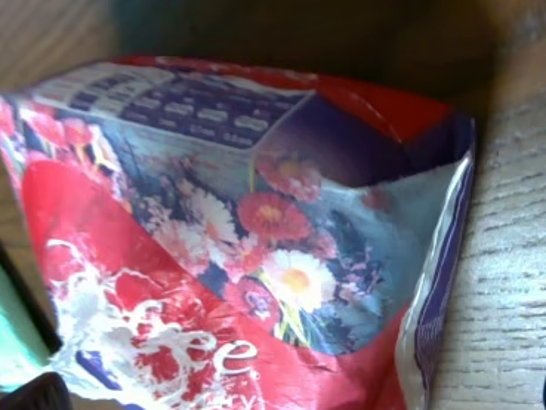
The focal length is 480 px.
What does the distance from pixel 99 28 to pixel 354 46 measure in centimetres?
10.6

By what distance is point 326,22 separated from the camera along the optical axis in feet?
0.420

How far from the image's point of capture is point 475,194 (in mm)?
120

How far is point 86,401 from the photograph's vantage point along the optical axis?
1.191 ft

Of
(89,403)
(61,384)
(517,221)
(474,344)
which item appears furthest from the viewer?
(89,403)

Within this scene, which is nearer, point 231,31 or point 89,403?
point 231,31

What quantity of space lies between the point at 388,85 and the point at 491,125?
0.028 metres

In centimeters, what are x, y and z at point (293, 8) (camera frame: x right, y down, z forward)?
(0.6, -5.3, 13.2)

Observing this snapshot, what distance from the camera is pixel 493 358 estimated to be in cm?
13.6

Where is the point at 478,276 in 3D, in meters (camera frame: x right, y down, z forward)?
(0.057, 0.020, 0.129)

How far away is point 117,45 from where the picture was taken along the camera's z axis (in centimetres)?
18.1

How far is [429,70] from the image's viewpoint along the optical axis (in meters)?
0.117

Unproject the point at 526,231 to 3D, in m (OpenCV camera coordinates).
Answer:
(0.063, 0.007, 0.117)

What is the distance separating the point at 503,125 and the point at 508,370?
73 mm

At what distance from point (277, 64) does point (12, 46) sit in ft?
0.484

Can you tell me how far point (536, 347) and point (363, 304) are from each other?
0.072 meters

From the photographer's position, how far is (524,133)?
109 mm

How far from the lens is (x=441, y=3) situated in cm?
10.9

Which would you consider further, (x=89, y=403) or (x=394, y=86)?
(x=89, y=403)

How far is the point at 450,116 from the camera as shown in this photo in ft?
0.346

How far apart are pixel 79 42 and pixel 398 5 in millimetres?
134

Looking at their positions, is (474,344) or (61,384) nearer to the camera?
(61,384)

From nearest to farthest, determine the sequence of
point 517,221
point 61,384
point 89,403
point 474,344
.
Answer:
point 61,384
point 517,221
point 474,344
point 89,403
